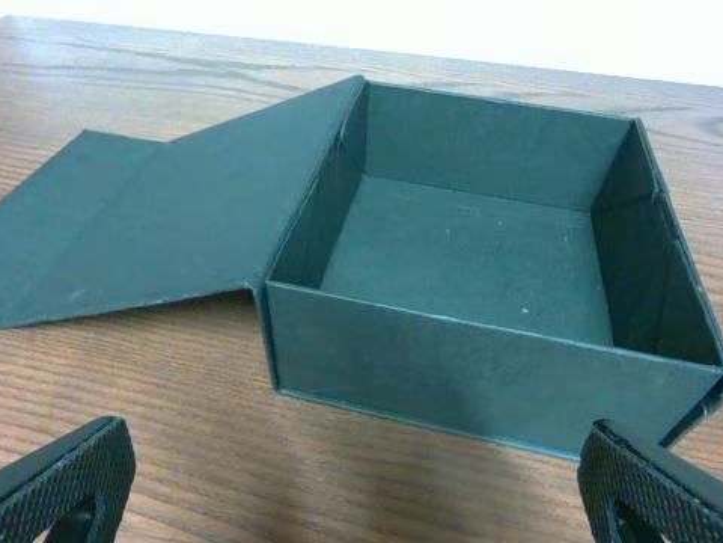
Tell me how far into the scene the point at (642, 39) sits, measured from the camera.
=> Around 55.1 centimeters
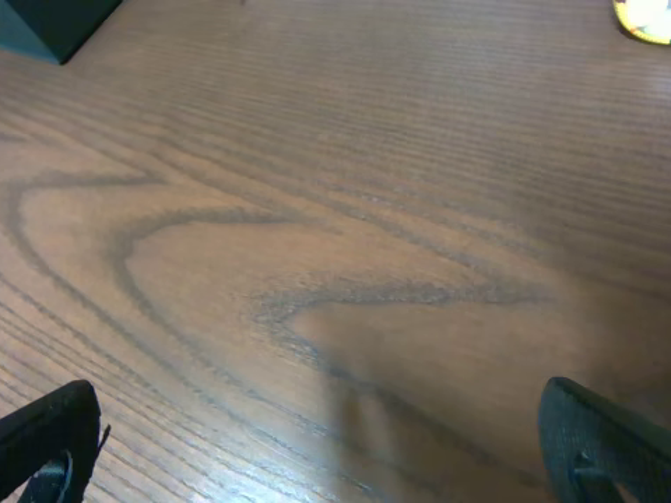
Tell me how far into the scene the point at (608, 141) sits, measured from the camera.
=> Around 20.3 centimeters
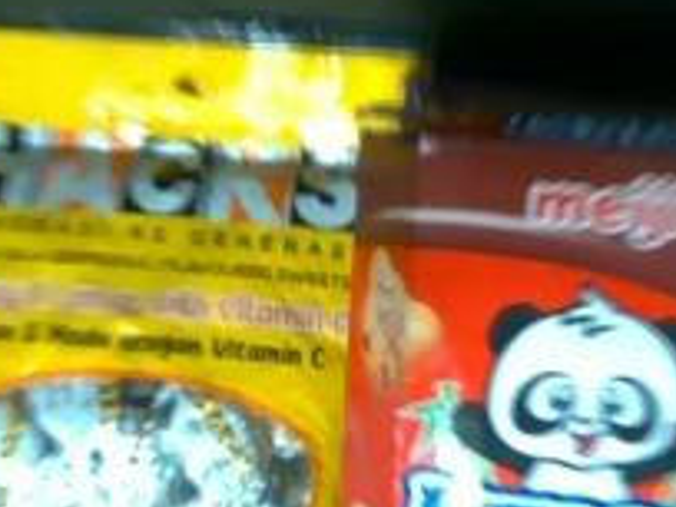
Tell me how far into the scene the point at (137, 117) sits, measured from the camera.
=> Around 23.8 centimeters
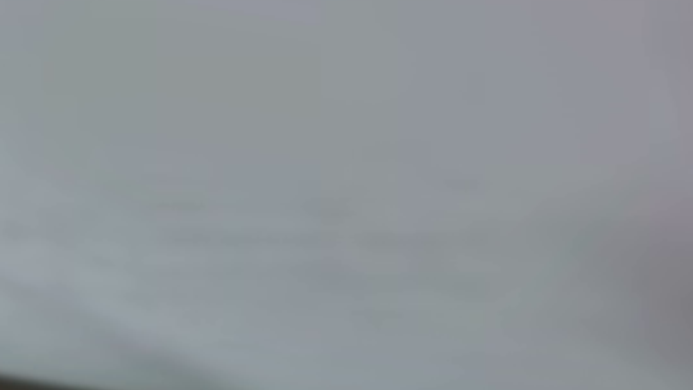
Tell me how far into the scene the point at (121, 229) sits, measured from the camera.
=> Around 43.5 centimeters
